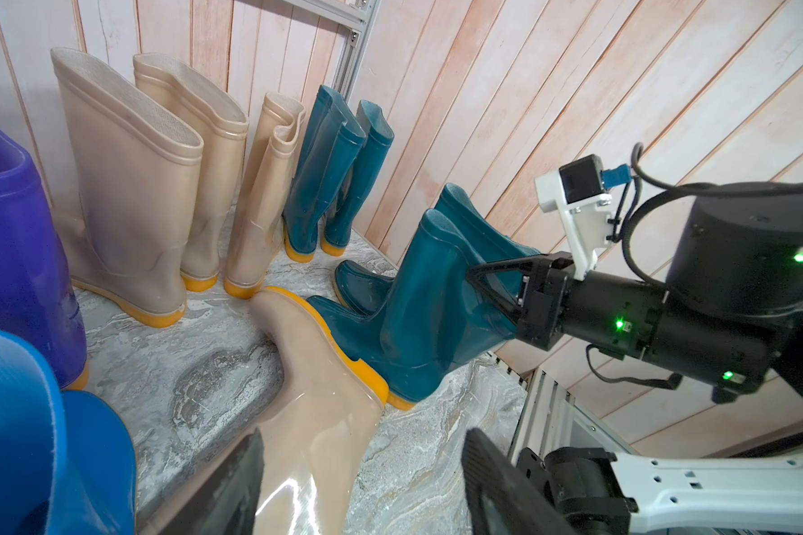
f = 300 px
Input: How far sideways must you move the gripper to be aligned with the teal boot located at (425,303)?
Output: right 7.6 centimetres
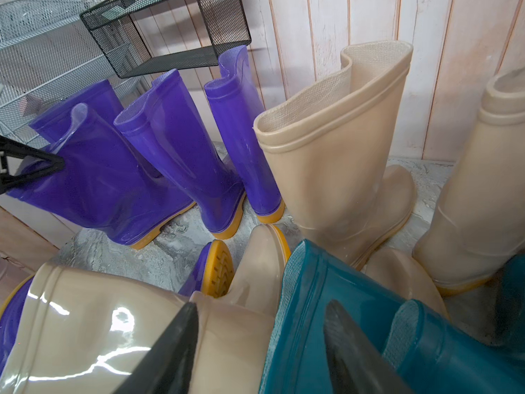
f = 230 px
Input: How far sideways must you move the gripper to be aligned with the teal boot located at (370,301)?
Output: right 7.8 centimetres
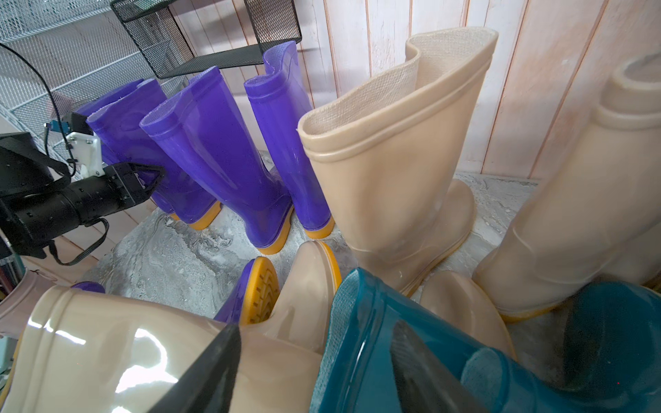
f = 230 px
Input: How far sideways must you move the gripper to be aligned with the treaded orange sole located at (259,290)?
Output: left 7.9 centimetres
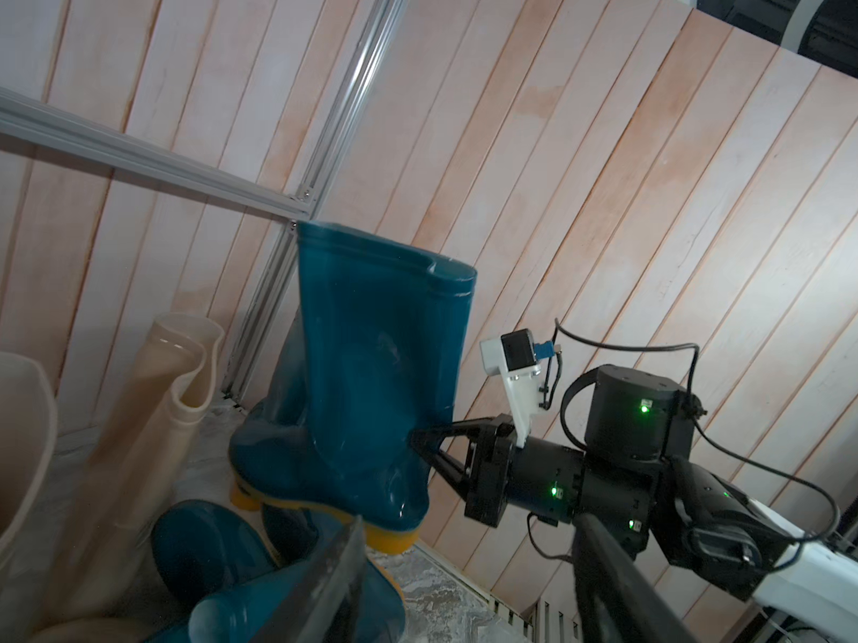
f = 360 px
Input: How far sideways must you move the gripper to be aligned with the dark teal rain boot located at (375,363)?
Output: left 8.1 centimetres
